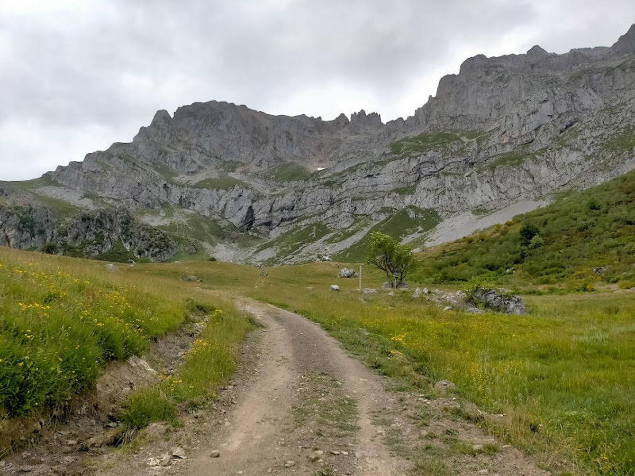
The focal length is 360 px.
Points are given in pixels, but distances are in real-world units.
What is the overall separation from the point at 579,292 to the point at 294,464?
40.6 meters

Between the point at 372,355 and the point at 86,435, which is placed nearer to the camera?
the point at 86,435

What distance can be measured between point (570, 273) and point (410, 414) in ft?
143

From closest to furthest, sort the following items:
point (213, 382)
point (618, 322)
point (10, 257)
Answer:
point (213, 382) < point (10, 257) < point (618, 322)

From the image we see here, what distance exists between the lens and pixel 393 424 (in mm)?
8297

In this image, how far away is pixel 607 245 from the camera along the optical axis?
142 ft

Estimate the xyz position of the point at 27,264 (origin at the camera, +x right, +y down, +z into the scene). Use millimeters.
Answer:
(-10113, 931, 12398)

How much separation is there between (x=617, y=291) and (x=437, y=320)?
21.7m

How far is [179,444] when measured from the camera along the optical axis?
22.3 feet

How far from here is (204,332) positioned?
1628cm

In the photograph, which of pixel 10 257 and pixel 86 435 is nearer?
pixel 86 435

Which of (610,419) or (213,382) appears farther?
(213,382)

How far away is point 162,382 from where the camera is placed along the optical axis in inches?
364

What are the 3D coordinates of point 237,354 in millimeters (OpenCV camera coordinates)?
(-3245, 4733, 14500)

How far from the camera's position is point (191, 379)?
9.99m

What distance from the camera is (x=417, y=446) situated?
7.18 m

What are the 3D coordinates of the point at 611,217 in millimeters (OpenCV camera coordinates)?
(40169, -2784, 48625)

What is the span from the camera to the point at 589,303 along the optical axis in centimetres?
2809

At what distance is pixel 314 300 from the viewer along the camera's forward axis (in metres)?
38.2

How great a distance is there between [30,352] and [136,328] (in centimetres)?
547

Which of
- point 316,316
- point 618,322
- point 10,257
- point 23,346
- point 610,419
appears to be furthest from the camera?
point 316,316

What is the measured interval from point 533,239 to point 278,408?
54.9 meters

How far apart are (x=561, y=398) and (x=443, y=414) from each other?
10.9 ft
